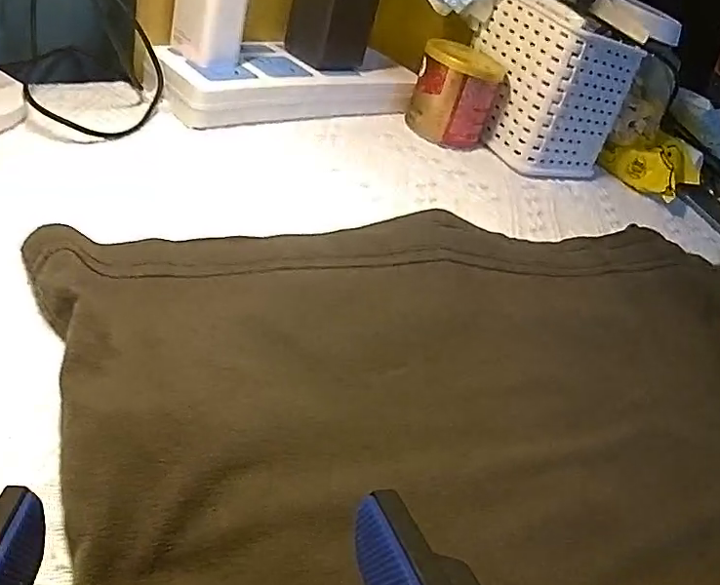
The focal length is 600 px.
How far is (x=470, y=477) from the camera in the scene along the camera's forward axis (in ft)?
0.651

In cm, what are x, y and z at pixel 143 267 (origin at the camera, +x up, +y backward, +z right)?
(1.0, -21.0, -7.9)

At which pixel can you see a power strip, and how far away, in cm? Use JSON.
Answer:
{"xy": [284, 83], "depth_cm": 33.7}

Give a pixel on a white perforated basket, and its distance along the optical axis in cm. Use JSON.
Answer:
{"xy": [557, 93], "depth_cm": 36.9}

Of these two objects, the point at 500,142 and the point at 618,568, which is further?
the point at 500,142

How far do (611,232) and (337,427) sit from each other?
28.8cm

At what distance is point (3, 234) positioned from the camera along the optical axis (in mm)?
208

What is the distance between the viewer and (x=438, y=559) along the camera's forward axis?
92mm

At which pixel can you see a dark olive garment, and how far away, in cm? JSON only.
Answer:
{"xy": [449, 406], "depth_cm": 21.8}

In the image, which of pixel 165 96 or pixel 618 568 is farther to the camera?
pixel 165 96

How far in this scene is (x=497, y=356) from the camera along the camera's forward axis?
247 mm

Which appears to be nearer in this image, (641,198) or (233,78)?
(233,78)

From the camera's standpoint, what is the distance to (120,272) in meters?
0.203

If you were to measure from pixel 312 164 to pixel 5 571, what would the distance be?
0.906 ft

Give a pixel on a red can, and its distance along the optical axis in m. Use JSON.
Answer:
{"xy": [460, 93], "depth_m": 0.376}

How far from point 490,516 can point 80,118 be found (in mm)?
278

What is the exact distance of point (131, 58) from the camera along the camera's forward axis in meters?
0.336

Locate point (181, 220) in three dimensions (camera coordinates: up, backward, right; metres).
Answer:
(0.032, -0.251, -0.076)

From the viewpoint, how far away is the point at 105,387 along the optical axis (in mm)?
160

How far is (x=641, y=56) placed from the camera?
38.1 centimetres

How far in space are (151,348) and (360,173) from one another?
18.9 centimetres
